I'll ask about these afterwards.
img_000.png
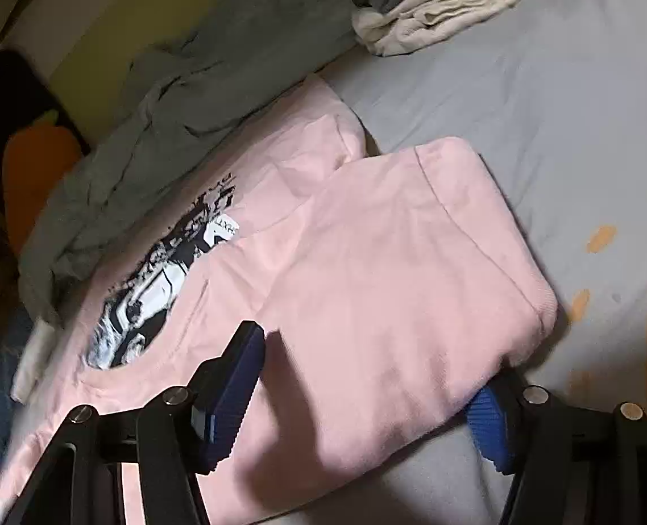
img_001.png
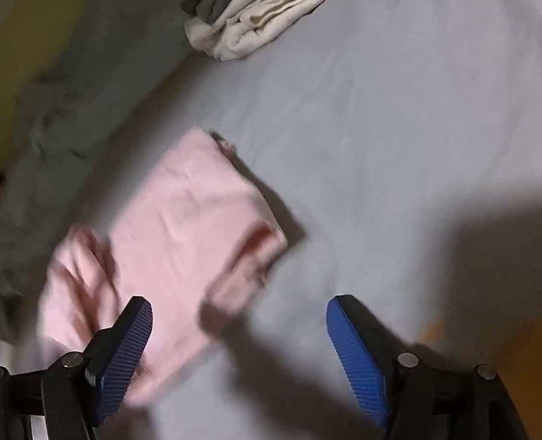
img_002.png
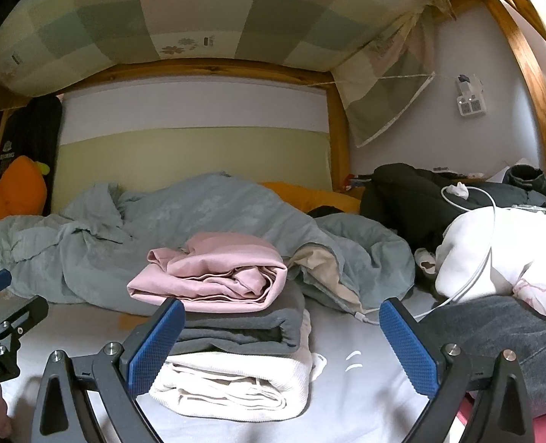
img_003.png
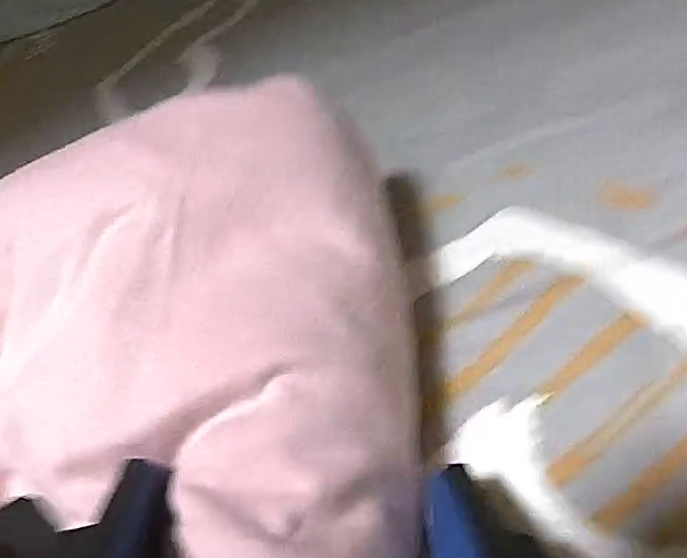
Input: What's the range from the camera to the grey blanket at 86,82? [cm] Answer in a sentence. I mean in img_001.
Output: Along the camera's viewing axis, the grey blanket at 86,82 is 42.0 cm out.
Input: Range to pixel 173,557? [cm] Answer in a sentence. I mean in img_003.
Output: Looking through the camera, pixel 173,557 is about 9.7 cm away.
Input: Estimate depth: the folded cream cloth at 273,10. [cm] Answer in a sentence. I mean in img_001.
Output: Seen from the camera, the folded cream cloth at 273,10 lies at a depth of 19.8 cm.
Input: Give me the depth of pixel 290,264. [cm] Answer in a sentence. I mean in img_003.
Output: In camera coordinates, pixel 290,264 has a depth of 12.8 cm.
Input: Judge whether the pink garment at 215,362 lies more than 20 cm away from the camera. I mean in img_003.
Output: Nope
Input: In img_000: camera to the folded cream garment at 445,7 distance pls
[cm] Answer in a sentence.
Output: Relative to the camera, the folded cream garment at 445,7 sits at a depth of 25.4 cm.
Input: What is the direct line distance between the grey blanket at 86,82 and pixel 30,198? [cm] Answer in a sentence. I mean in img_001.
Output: A straight line from the grey blanket at 86,82 to pixel 30,198 would be 33.3 cm long.
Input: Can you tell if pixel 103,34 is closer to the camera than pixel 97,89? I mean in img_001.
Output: Nope
